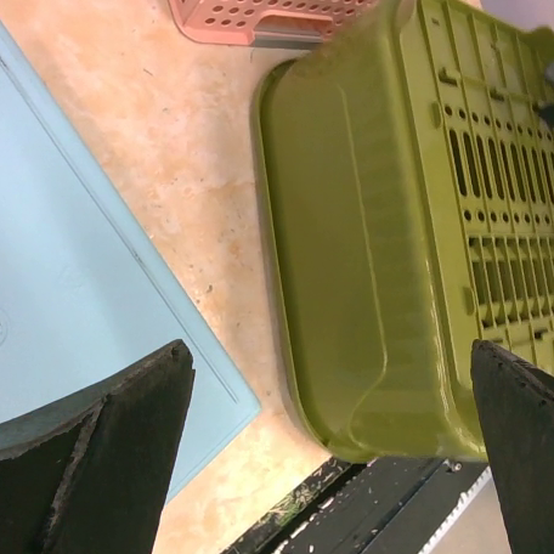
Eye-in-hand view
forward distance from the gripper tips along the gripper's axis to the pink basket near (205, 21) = 33.6 cm
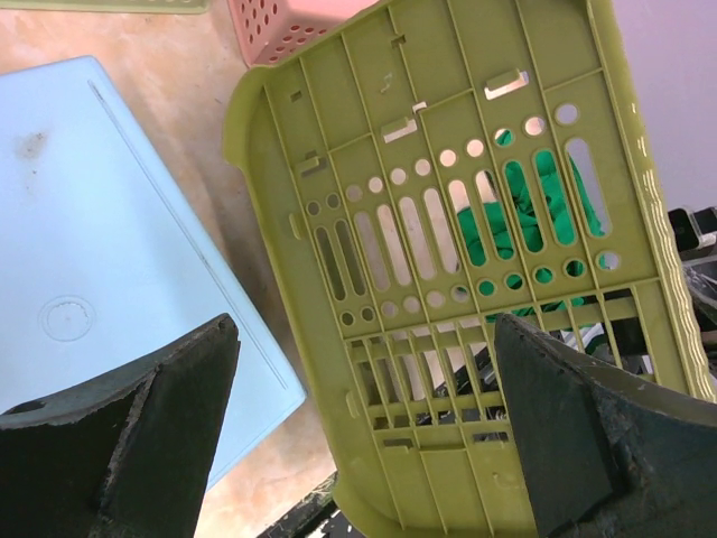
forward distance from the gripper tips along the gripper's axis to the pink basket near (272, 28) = 32.0 cm
